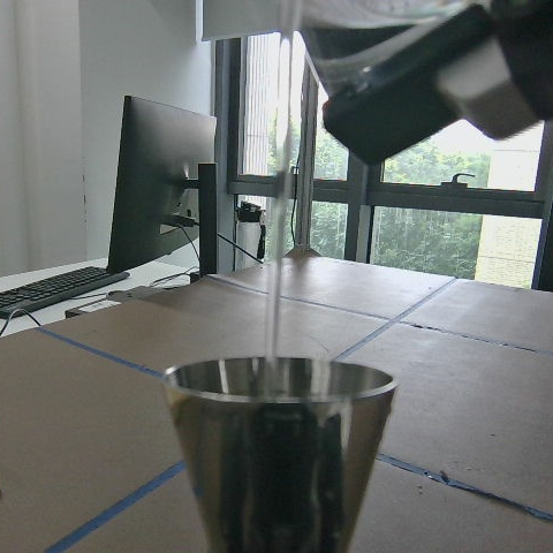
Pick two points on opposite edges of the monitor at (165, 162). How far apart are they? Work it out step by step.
Real span ≈ 31.3 cm
Endpoints: (156, 258), (171, 106)
Span in the image = √((171 - 156)² + (258 - 106)²) = 153 px
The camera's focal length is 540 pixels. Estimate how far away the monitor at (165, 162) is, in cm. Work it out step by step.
Distance = focal length × real span / span in the image = 540 × 31.3 / 153 = 110.5 cm
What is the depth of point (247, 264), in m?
1.365
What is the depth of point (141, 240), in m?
1.063
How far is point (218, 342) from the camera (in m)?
0.759
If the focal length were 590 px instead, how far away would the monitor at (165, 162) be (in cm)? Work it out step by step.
Distance = focal length × real span / span in the image = 590 × 31.3 / 153 = 120.7 cm
